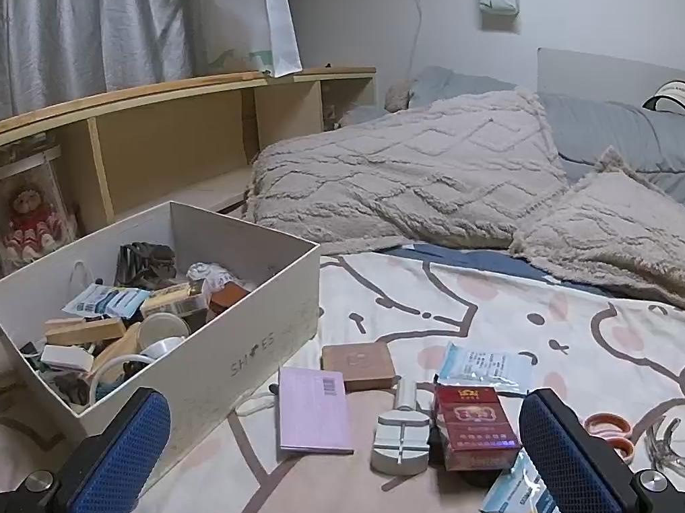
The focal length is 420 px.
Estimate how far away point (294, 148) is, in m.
0.815
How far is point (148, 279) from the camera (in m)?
0.493
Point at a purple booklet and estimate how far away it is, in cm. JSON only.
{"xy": [314, 421], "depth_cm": 35.3}
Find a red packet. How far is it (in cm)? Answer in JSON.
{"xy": [475, 427], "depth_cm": 29.9}
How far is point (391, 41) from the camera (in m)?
1.266
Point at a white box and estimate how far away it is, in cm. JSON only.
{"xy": [240, 349], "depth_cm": 36.7}
